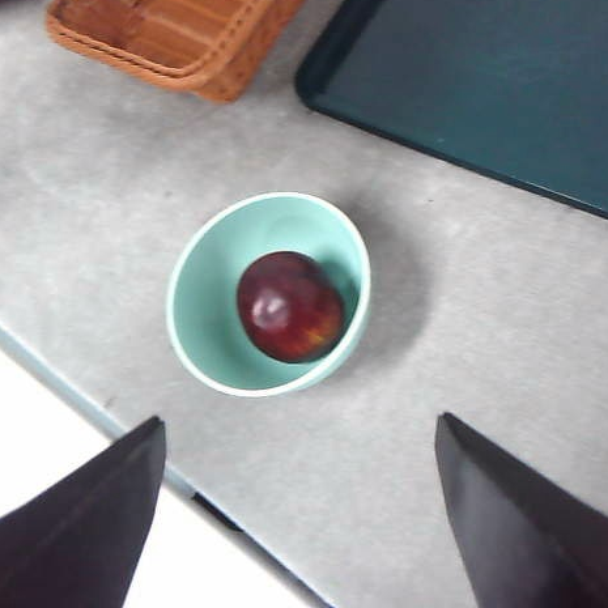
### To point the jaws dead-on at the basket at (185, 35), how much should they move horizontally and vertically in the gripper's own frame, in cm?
In the tool frame, pointing the fingers straight at the basket at (185, 35) calls for a shift of 9 cm to the left and 9 cm up.

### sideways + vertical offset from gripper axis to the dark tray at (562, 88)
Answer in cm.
It's 16 cm to the right and 6 cm up in the gripper's frame.

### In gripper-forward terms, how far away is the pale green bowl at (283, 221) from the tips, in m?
0.25 m forward.

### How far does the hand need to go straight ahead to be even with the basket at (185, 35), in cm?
43 cm from the fingertips.

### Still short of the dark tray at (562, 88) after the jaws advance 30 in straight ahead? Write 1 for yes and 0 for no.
0

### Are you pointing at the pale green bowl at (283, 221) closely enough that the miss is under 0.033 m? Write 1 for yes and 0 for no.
1

